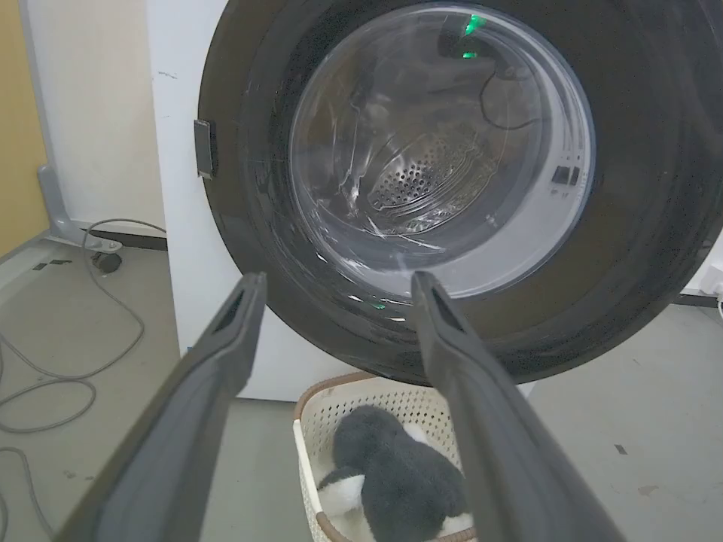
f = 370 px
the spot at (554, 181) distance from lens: 47 cm
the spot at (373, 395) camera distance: 61 cm
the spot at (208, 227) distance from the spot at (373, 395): 37 cm
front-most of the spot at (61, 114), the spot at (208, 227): The spot at (208, 227)
